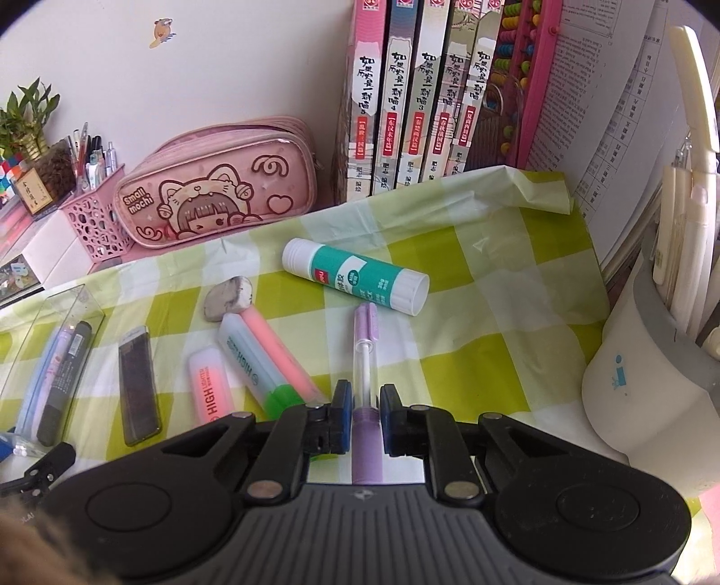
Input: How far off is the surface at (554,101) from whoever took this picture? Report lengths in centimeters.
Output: 21.4 centimeters
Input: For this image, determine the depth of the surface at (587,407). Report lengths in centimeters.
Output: 15.6 centimeters
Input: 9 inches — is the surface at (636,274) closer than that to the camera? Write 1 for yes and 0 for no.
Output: 1
